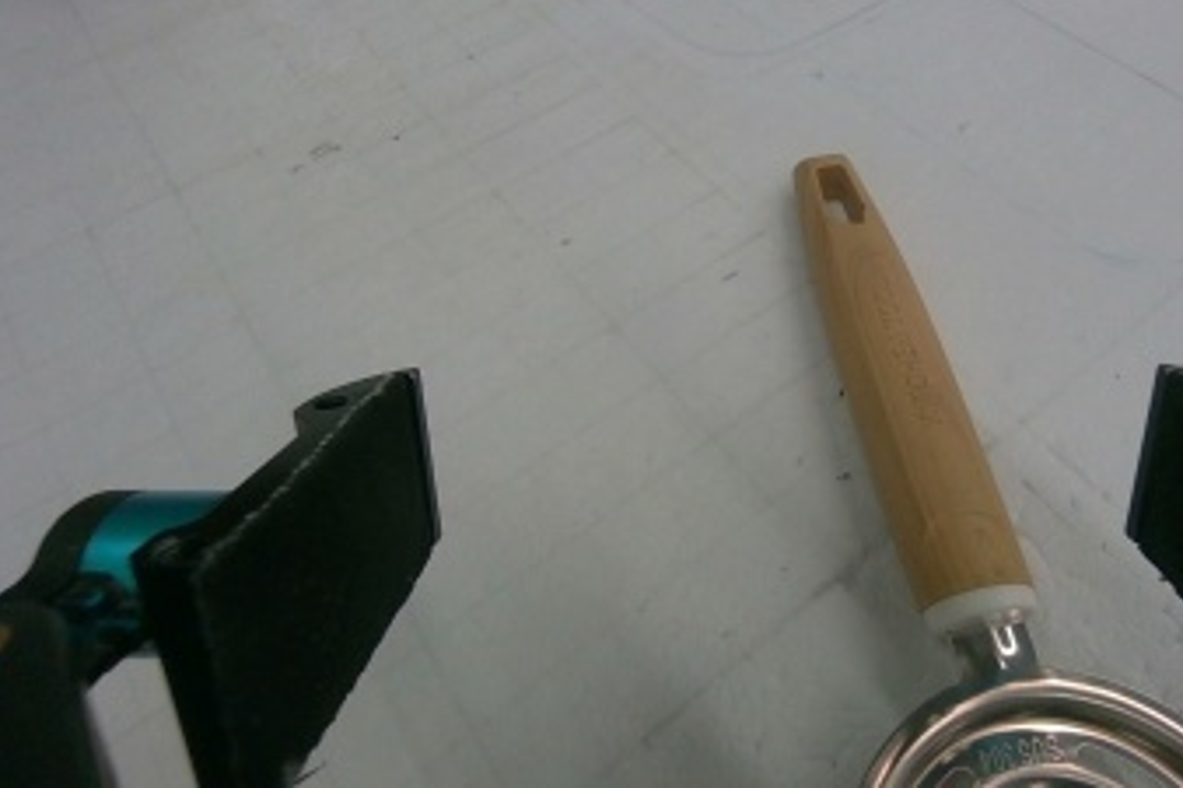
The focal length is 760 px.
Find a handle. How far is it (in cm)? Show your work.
Position in the image: (929, 464)
Endpoints: (852, 409), (951, 374)
Apparent size = √((951 − 852)² + (409 − 374)²) = 105 px
True size ≈ 2.1 cm
Depth = focal length × true size / apparent size = 760 × 2.1 / 105 = 15.2 cm
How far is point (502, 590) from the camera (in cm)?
14.3
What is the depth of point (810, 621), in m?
0.138
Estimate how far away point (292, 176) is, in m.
0.210
